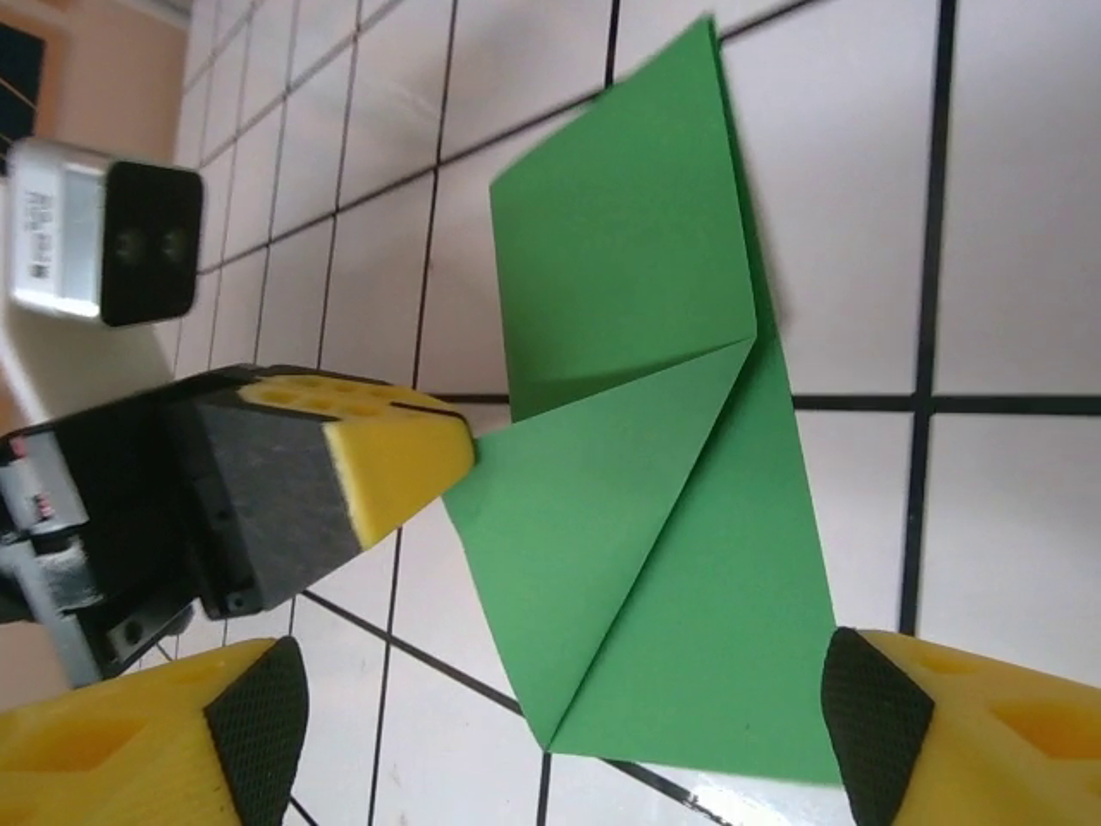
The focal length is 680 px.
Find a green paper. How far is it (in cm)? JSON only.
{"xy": [637, 520], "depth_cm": 18.2}
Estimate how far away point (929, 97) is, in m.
0.143
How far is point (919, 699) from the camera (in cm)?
7.0
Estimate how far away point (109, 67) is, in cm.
67.7
